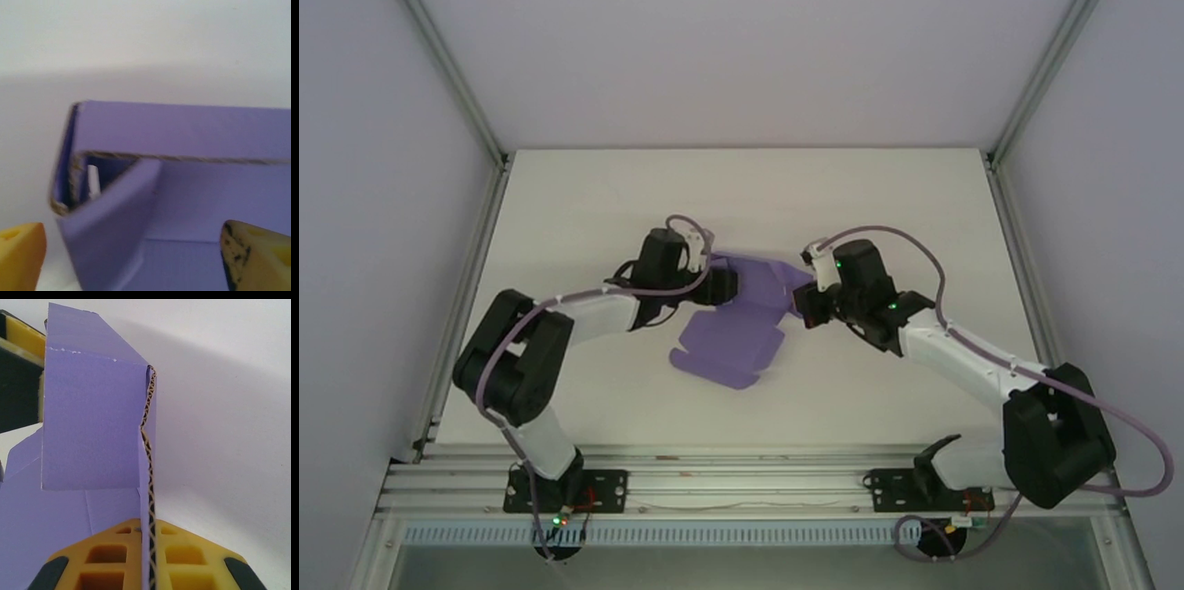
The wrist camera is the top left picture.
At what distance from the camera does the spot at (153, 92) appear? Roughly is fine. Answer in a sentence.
The estimated depth of the spot at (153, 92) from the camera is 21 cm.
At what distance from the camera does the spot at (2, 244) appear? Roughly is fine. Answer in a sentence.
The estimated depth of the spot at (2, 244) from the camera is 7 cm.
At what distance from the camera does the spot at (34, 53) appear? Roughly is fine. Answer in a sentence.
The estimated depth of the spot at (34, 53) from the camera is 16 cm.
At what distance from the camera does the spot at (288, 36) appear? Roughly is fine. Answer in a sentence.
The estimated depth of the spot at (288, 36) from the camera is 38 cm.
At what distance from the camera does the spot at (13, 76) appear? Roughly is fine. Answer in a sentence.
The estimated depth of the spot at (13, 76) from the camera is 15 cm.
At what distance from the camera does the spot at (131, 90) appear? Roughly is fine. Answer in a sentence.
The estimated depth of the spot at (131, 90) from the camera is 20 cm.
